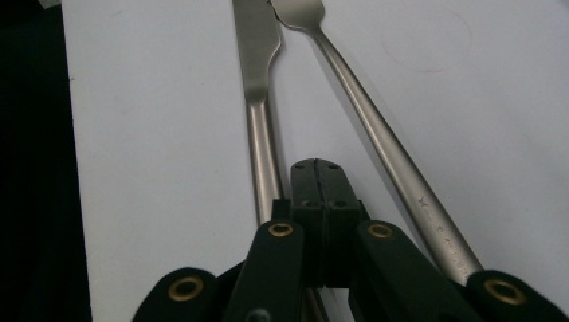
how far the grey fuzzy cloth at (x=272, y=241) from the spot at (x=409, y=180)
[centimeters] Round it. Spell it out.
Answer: Not in this picture.
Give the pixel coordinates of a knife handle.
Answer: (x=262, y=138)
